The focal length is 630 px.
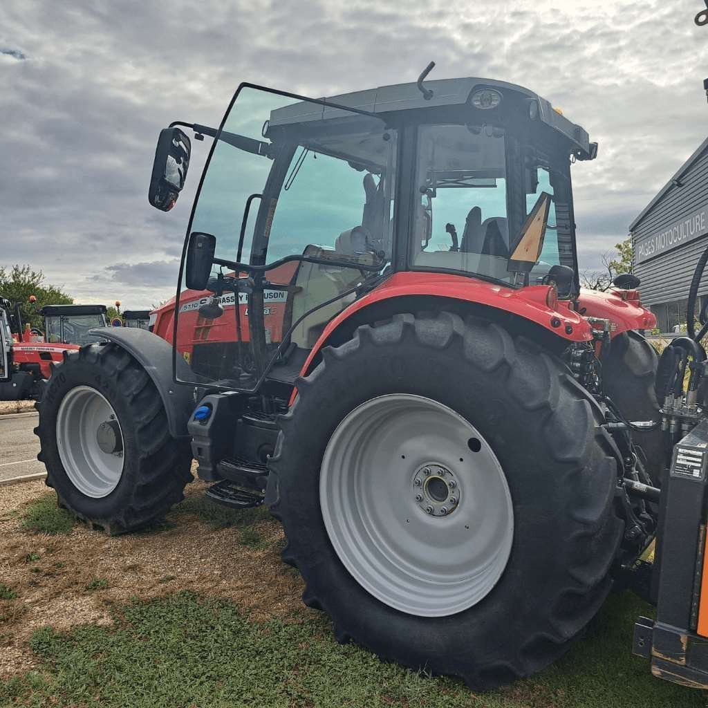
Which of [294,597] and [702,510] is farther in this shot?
[294,597]

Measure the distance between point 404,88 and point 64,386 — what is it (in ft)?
9.69

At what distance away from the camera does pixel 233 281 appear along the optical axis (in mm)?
3748

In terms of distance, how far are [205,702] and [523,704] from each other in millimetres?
1145

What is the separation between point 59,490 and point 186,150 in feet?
8.28

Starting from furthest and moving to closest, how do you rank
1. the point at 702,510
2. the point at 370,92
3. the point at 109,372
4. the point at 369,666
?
the point at 109,372 → the point at 370,92 → the point at 369,666 → the point at 702,510

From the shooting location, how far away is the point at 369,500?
9.45ft

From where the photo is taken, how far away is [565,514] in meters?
2.15

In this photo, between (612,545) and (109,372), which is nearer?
(612,545)

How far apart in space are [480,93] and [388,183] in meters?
0.60

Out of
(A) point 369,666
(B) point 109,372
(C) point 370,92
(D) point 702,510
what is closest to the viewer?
(D) point 702,510

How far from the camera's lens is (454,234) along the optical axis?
3021 millimetres

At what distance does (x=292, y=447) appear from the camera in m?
2.75

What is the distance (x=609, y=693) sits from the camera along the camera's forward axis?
2.32 metres

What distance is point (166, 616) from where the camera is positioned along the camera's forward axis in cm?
293

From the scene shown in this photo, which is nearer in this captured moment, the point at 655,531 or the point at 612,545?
the point at 612,545

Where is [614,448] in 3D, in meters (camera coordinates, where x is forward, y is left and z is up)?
(2.26, -0.93, -0.34)

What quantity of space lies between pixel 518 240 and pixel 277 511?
5.11ft

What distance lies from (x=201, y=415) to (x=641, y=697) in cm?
254

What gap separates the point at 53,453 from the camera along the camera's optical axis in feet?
14.4

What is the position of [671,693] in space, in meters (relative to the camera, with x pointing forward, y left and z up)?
(2.30, -1.15, -1.23)

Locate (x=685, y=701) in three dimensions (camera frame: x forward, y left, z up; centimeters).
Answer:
(224, -117, -123)

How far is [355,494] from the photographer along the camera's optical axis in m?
2.85
